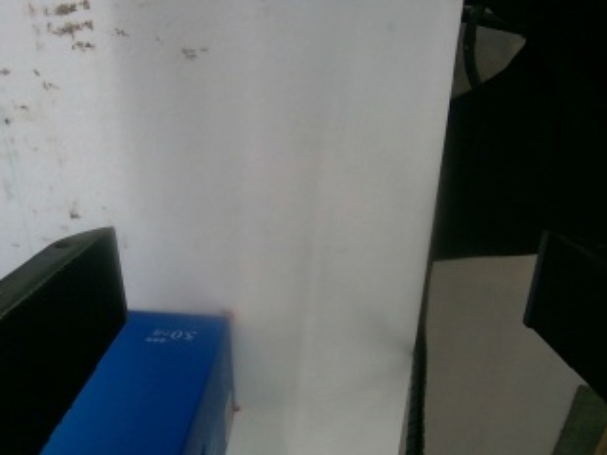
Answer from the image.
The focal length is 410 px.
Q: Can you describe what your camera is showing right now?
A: Between two black gripper jaws I see a pale surface with brown scuff marks at its upper left, a blue box-like object at the lower left and a dark area at the upper right.
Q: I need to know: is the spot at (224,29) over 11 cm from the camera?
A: Yes
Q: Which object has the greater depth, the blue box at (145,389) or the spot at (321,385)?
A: The spot at (321,385)
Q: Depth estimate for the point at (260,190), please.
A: 27.9 cm
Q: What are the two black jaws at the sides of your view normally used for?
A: Gripping and holding objects
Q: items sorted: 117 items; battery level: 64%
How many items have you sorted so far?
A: I have sorted 117 items so far.
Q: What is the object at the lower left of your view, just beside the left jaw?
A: It is a blue box with small pale printing on it.
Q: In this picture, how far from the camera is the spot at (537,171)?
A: 38.4 cm
